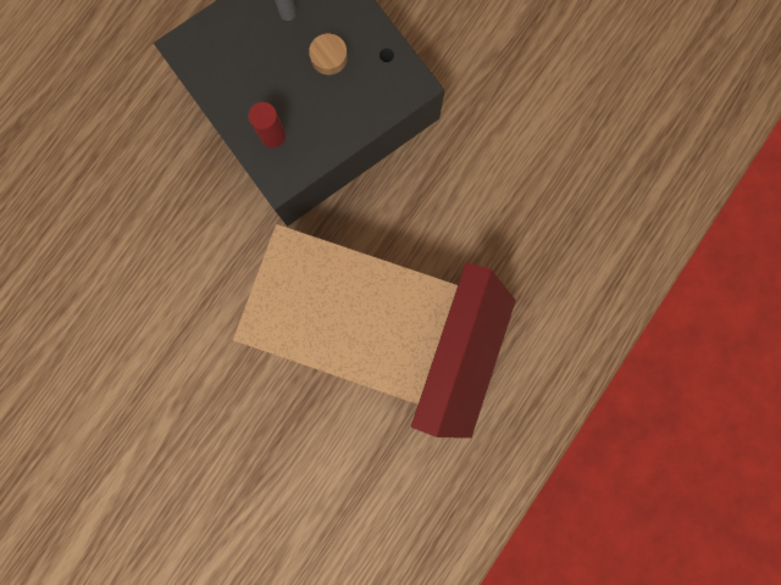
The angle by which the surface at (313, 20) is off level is 0 degrees.
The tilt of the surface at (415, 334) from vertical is 90 degrees.
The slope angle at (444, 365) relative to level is 22 degrees.
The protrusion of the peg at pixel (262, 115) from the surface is 0.03 meters.
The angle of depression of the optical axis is 83 degrees.
